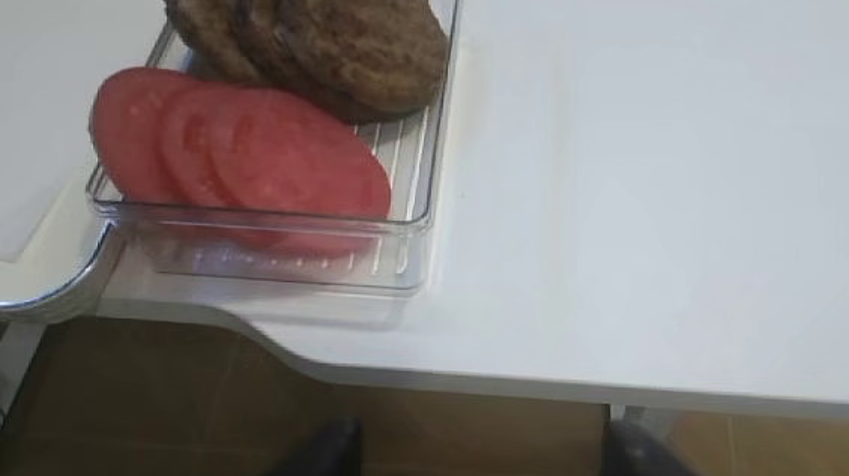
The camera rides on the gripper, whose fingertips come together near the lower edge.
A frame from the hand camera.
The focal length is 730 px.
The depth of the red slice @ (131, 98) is 29.6 centimeters.
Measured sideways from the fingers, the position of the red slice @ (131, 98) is 14.0 centimeters left.
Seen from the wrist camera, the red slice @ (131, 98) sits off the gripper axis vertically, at 4.3 centimeters up.
